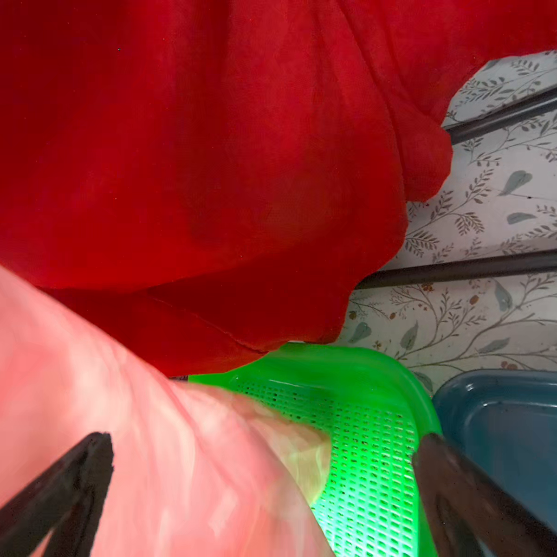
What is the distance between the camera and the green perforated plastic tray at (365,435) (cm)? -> 35.1 centimetres
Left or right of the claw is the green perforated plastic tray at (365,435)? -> right
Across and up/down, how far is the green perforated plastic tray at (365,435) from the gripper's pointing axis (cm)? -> right 10.9 centimetres, down 22.1 centimetres
